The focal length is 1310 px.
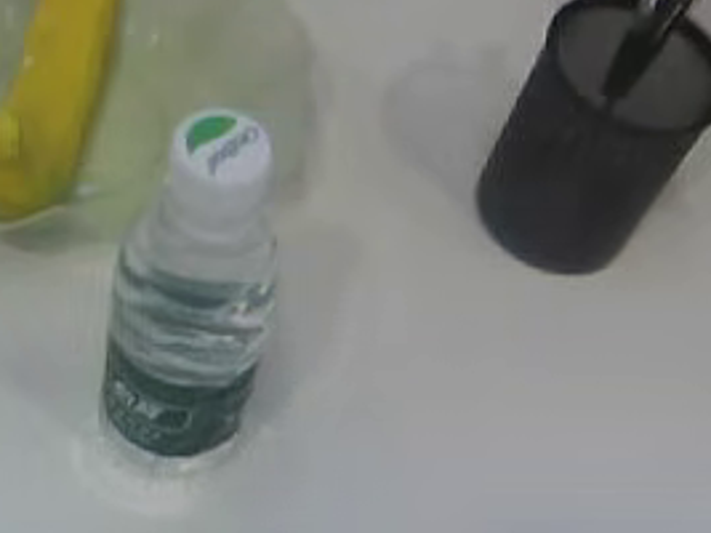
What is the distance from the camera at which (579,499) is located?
0.577 meters

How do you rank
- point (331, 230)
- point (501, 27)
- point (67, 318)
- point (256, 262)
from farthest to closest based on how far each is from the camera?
point (501, 27)
point (331, 230)
point (67, 318)
point (256, 262)

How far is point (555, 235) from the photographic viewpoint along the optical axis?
0.629 metres

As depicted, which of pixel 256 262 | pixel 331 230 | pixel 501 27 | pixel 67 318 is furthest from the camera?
pixel 501 27

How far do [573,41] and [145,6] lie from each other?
0.693ft

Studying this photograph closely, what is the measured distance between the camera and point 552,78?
583mm

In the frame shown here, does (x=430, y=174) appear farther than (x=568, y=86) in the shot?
Yes

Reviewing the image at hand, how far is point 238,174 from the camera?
0.409m

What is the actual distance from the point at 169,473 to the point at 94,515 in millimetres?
35

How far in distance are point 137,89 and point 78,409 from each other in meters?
0.184

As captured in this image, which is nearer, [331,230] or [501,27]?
[331,230]

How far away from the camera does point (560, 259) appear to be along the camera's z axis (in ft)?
2.105

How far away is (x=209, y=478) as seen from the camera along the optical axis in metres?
0.541

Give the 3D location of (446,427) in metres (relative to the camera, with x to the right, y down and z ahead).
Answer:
(0.040, 0.072, 0.583)

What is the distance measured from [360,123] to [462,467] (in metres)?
0.197

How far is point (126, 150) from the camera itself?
2.068ft

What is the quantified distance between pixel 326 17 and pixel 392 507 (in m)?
0.289

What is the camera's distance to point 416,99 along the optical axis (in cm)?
69.8

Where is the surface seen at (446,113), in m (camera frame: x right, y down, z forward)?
(0.046, -0.079, 0.696)

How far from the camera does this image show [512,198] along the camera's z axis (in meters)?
0.632

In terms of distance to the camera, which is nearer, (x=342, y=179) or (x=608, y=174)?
(x=608, y=174)

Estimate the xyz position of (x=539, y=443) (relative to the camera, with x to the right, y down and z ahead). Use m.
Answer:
(0.082, 0.079, 0.589)

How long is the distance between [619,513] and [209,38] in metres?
0.300
